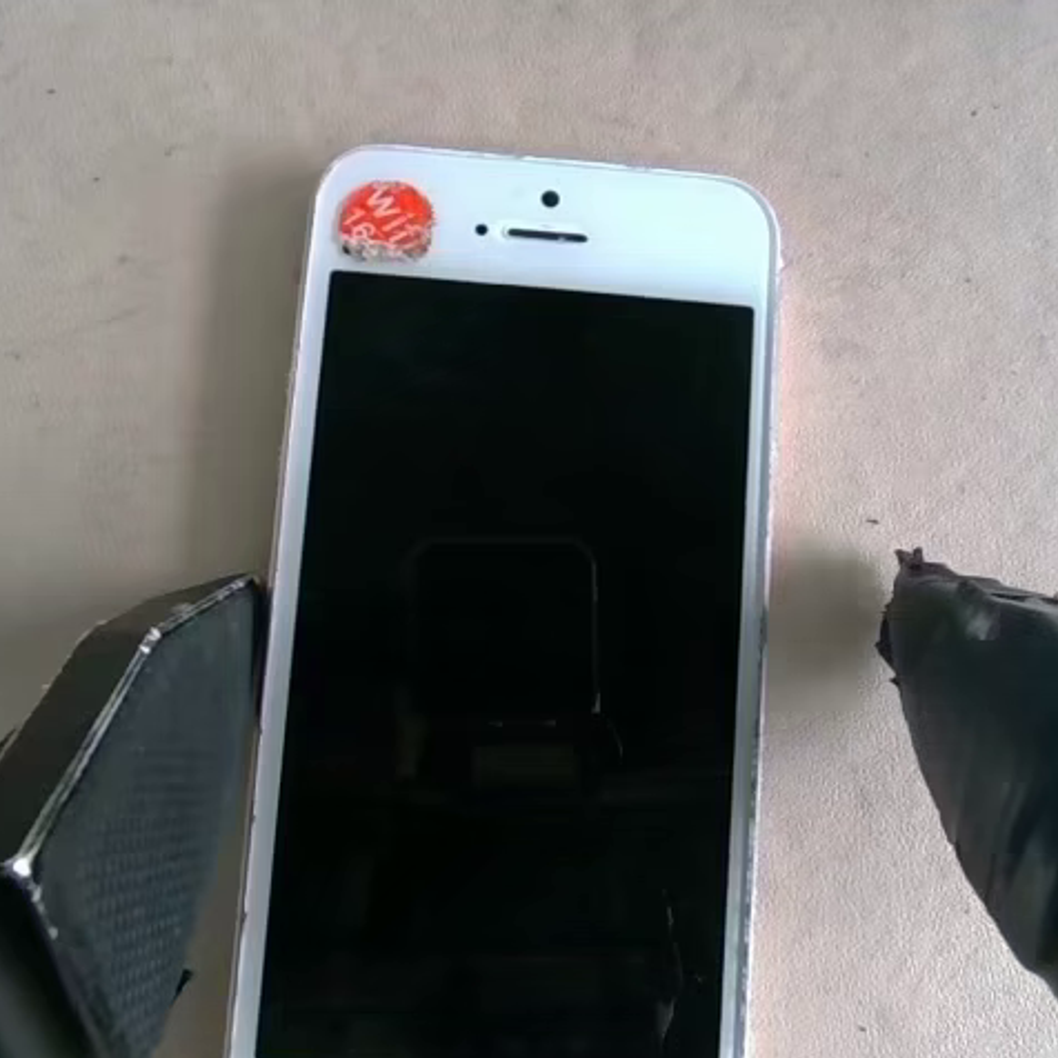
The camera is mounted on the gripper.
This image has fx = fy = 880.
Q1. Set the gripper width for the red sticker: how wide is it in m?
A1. 0.012

